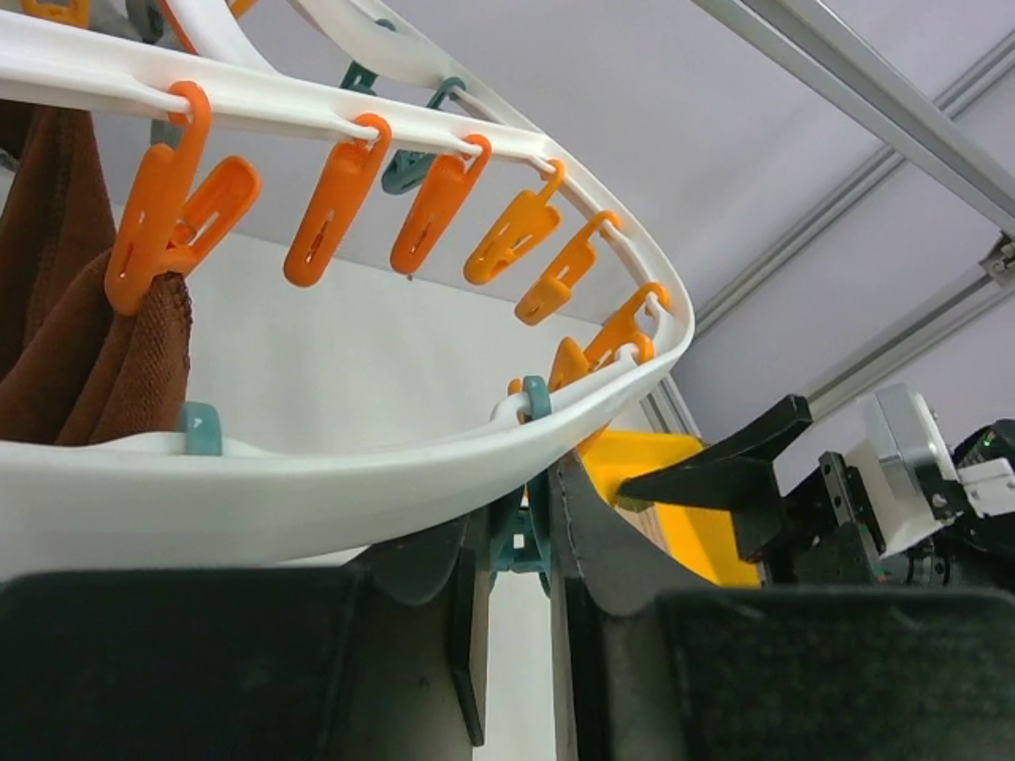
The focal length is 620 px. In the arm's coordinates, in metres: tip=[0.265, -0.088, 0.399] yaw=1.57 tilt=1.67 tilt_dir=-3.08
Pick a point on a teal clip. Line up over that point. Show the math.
Teal clip: at (406, 170)
Spot straight below the gripper: (519, 461)
Error right in the image ~ -0.043 m
Error up in the image ~ 0.158 m
Image right, in the arm's axes = (cos(yaw), sin(yaw)) = (cos(1.57), sin(1.57)) = (0.001, 1.000)
Image up, in the arm's axes = (-sin(yaw), cos(yaw)) = (-1.000, 0.001)
Move = error right * image right + error up * image up = -0.043 * (0.001, 1.000) + 0.158 * (-1.000, 0.001) = (-0.158, -0.043) m
New position = tip + move = (0.265, -0.088) + (-0.158, -0.043) = (0.107, -0.131) m
Length of the move = sqrt((-0.158)**2 + (-0.043)**2) = 0.164 m
Lined up to begin with (within 0.02 m)? 0.164 >= 0.02, so no
